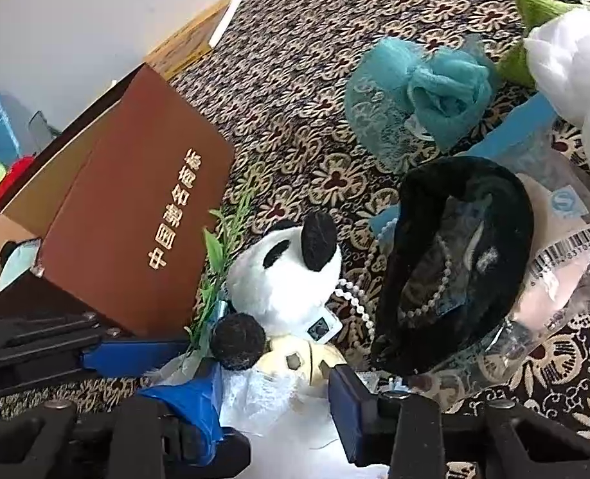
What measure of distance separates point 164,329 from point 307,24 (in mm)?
366

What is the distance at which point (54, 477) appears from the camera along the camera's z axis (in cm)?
6.1

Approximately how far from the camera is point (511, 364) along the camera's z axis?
0.546 ft

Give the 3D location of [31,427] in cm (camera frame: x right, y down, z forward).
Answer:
(-4.8, 3.4, 7.3)

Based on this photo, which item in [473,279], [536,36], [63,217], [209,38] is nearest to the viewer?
[473,279]

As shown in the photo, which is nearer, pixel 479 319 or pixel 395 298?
pixel 479 319

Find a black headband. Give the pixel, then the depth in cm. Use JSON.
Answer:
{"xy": [454, 261], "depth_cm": 19.4}

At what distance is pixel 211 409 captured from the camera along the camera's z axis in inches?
4.04

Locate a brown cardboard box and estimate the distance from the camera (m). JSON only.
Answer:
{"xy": [142, 217], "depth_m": 0.301}

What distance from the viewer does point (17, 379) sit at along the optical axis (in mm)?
174

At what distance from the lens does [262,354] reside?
15.4 centimetres

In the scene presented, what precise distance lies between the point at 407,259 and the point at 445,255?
0.056 ft

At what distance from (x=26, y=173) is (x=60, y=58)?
1.800ft

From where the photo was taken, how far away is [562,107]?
0.171 m

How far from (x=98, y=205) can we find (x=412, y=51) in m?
0.206

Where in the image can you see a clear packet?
[580, 248]

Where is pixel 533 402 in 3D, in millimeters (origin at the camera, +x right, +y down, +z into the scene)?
(87, 59, 152)

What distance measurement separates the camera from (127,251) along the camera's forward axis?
0.283 meters

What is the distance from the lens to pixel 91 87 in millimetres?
951

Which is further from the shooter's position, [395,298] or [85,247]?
[85,247]
